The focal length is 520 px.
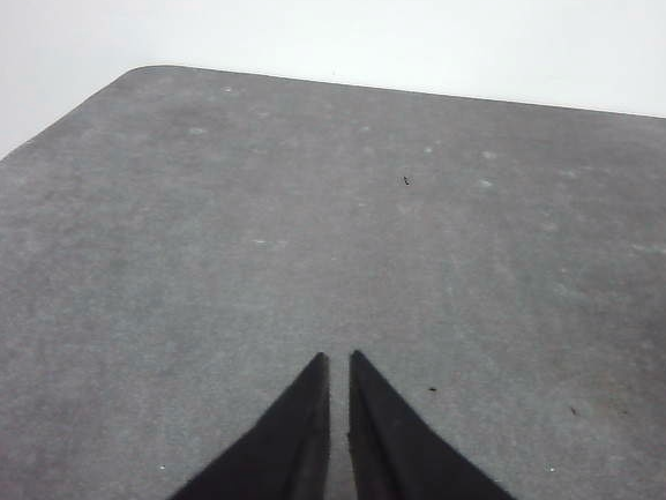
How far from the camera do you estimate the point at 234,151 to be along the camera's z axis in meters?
0.500

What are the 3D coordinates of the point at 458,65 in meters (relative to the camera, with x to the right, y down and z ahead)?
(0.166, -0.244, 0.687)

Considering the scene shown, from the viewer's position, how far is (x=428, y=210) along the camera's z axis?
17.23 inches

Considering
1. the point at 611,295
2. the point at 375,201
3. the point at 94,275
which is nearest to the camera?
the point at 94,275

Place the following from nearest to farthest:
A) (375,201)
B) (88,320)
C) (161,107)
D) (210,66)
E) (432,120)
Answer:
1. (88,320)
2. (375,201)
3. (161,107)
4. (432,120)
5. (210,66)

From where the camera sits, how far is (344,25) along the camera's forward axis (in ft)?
2.179

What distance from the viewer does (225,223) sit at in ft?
1.285

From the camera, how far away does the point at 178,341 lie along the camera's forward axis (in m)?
0.289

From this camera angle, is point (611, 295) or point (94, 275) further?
point (611, 295)

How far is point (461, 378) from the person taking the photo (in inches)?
11.20

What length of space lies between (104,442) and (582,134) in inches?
23.70

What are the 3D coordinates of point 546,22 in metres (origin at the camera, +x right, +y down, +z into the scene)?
(0.267, -0.285, 0.652)

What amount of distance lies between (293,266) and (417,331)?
96mm

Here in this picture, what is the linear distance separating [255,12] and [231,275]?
448 mm

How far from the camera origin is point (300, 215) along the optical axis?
411 millimetres

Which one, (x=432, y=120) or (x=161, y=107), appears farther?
(x=432, y=120)

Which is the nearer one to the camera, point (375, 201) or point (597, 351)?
point (597, 351)

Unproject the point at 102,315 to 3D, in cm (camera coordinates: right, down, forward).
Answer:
(-13.1, 3.7, 30.0)

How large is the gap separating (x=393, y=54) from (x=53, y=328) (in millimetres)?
545

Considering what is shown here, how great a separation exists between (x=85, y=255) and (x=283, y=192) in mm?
162

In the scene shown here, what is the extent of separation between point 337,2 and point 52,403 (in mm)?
567

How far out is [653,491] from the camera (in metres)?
0.238

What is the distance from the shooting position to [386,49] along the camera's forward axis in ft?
2.227
